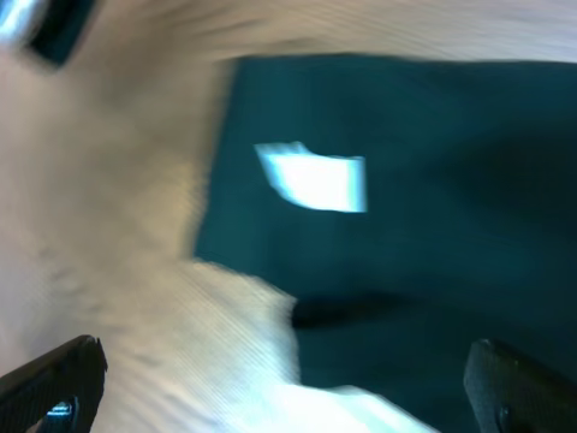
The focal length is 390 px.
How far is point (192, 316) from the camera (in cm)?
30.9
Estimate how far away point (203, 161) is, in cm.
30.3
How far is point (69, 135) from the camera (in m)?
0.380
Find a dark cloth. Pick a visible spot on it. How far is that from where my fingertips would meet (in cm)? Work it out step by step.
Where the fingertips would meet: at (284, 358), depth ~ 9.5 cm
Dark cloth: at (500, 143), depth ~ 20.8 cm
Forward = object depth - fingertip depth = 20.8 - 9.5 = 11.3 cm
Right of the fingertips ~ 11.6 cm
Down from the fingertips ~ -7.3 cm
Distance = sqrt(forward**2 + right**2 + down**2) = sqrt(11.3**2 + 11.6**2 + (-7.3)**2) = 17.8 cm
